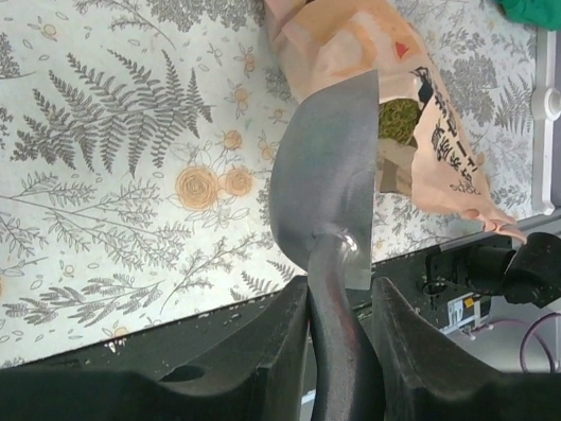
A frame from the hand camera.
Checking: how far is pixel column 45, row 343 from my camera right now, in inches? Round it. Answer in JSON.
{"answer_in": 15}
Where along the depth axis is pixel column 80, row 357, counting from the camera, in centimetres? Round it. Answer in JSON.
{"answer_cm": 38}
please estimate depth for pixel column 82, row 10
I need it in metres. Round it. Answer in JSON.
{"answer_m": 0.38}
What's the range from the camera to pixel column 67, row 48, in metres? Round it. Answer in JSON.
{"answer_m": 0.37}
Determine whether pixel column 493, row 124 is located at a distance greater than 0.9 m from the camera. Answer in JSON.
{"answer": false}
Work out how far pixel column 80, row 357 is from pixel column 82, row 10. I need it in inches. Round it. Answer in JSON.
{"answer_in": 11}
